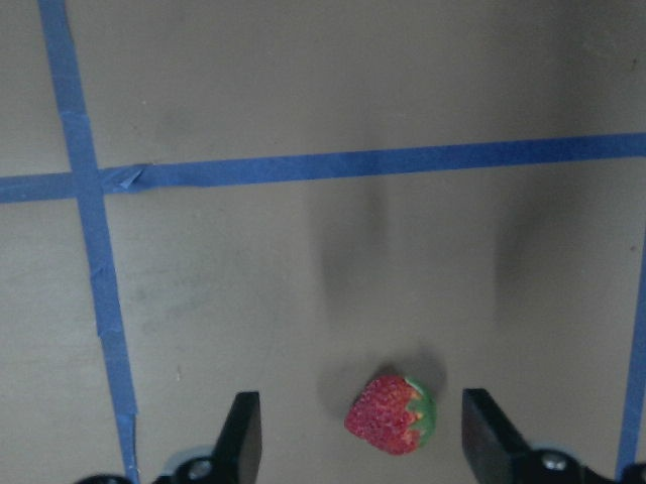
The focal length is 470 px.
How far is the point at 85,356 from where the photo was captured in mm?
197

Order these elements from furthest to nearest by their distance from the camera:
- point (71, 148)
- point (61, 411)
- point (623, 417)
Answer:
point (623, 417) → point (61, 411) → point (71, 148)

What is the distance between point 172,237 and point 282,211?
0.149ft

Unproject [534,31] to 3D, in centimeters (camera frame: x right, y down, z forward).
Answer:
(8.2, -8.3, 18.2)

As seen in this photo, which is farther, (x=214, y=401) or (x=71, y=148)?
(x=214, y=401)

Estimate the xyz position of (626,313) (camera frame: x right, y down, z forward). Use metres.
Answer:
(0.139, 0.032, 0.214)

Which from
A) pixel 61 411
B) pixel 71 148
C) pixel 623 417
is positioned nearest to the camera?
pixel 71 148

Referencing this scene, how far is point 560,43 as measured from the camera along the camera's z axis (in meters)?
0.184

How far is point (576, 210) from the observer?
20.1cm

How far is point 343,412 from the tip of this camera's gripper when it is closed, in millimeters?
58

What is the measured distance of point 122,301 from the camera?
7.61 inches

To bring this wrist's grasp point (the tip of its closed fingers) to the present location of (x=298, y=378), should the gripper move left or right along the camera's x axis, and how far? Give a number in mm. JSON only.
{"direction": "left", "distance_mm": 24}

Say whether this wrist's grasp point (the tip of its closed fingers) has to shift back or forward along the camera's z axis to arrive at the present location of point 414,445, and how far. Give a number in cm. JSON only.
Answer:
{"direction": "forward", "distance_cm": 2.9}

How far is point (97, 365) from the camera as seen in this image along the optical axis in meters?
0.199

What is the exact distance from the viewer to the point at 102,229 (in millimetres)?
186

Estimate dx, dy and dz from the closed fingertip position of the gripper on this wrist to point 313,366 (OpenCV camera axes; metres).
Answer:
(-0.017, -0.003, 0.047)

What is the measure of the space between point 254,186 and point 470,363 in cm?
12.5

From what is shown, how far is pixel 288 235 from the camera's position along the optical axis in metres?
0.193

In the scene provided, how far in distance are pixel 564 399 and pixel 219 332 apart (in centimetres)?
16.5

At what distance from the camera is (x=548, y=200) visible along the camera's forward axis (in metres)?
0.199

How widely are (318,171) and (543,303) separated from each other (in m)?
0.117

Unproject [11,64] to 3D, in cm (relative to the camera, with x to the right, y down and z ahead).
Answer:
(-11.4, -6.6, 17.0)

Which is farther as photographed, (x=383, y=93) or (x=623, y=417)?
(x=623, y=417)

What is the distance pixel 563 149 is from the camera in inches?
7.65

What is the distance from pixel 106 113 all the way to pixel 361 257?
11.4 centimetres

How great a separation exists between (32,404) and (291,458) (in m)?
0.115

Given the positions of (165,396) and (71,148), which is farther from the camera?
(165,396)
